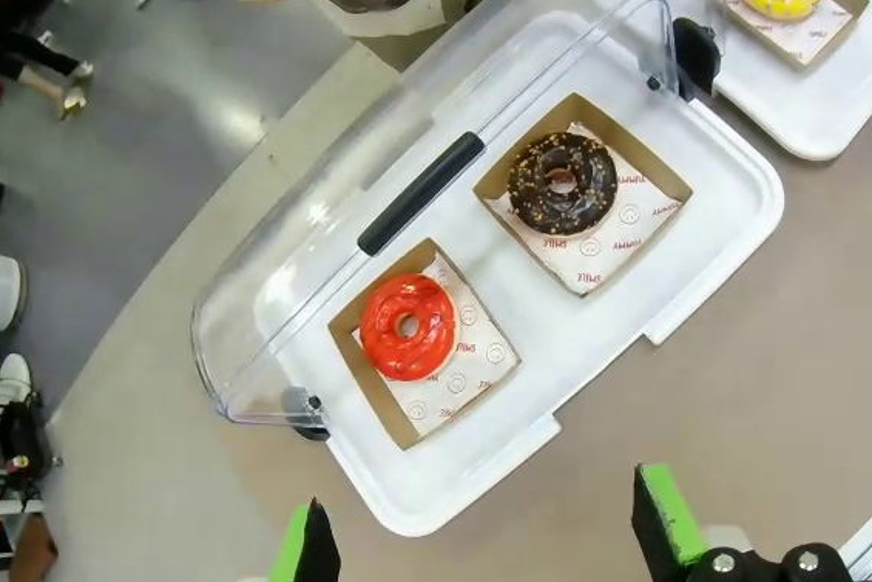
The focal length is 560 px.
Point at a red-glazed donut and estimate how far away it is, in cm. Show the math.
Pixel: (406, 298)
Edges: (403, 275), (412, 379)
Size in the image = √((412 - 403)² + (379 - 275)²) = 104 px
Real size ≈ 9.2 cm
Distance from the camera = focal length × real size / size in the image = 560 × 9.2 / 104 = 49.5 cm
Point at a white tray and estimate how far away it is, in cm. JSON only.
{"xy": [568, 337], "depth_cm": 45.7}
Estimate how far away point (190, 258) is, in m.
1.864
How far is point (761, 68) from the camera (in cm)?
40.3
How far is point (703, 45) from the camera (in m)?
0.381
